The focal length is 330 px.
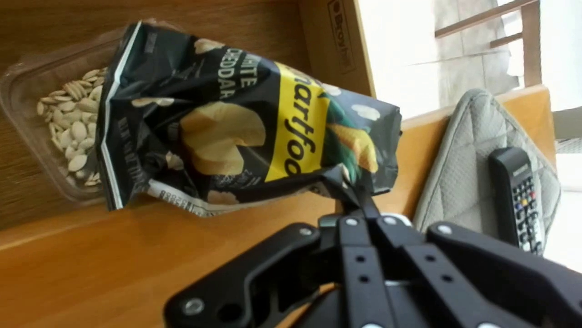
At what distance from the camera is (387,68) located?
150.4cm

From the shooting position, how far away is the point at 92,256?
16.2 centimetres

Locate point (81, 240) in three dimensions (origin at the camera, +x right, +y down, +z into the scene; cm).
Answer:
(-10.1, 3.5, 15.9)

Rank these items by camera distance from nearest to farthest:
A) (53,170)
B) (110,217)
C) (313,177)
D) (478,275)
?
(478,275), (313,177), (110,217), (53,170)

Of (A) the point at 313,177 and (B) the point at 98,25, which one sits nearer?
(A) the point at 313,177

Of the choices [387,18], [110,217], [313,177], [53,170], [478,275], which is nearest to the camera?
[478,275]

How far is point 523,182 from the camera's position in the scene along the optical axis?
0.300 metres

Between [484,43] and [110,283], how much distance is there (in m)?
2.140

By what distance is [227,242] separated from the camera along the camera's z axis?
196 mm

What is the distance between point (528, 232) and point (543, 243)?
1.47 inches

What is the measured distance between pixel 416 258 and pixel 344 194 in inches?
2.00

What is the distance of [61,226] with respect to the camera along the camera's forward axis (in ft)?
0.514

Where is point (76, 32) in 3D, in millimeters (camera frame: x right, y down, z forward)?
(-238, -147, 367)

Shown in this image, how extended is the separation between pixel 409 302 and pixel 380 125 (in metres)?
0.088

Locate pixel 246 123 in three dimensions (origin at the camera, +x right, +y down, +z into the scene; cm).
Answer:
(-2.0, -1.8, 14.5)

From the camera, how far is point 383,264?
0.121m

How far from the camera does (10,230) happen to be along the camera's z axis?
5.96 inches

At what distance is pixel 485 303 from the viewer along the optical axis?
77 millimetres

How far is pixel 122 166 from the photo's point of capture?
14.8 cm

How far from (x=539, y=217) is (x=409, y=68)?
138.7cm

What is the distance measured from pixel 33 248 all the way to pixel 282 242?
4.70 inches

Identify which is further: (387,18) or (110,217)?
(387,18)

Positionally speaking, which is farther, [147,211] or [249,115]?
[147,211]
